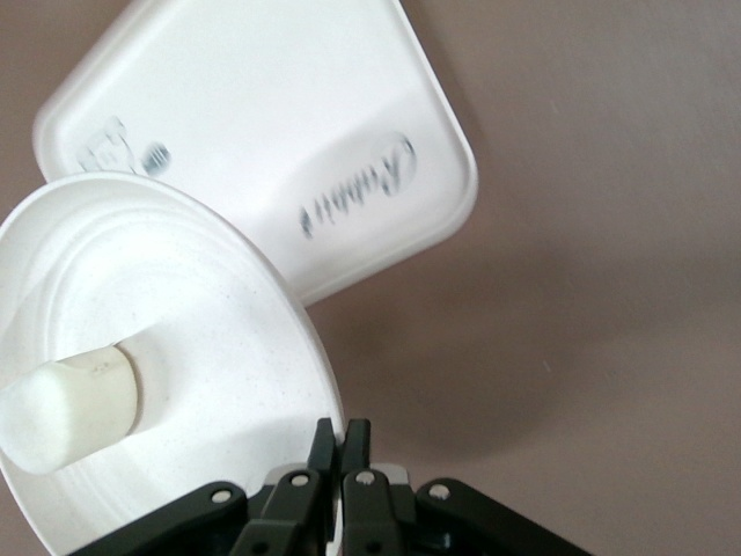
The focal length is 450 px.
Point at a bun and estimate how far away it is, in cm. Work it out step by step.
Pixel: (70, 397)
Edges: (46, 363), (87, 455)
Span in pixels = √((87 − 46)² + (455 − 363)²) = 101 px
Actual span ≈ 4.0 cm
Depth = focal length × actual span ÷ span in pixels = 450 × 4.0 ÷ 101 = 17.8 cm
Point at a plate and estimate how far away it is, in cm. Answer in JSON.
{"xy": [210, 349], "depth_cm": 17.5}
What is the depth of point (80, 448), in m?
0.172
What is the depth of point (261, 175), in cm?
28.5
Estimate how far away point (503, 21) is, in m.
0.217
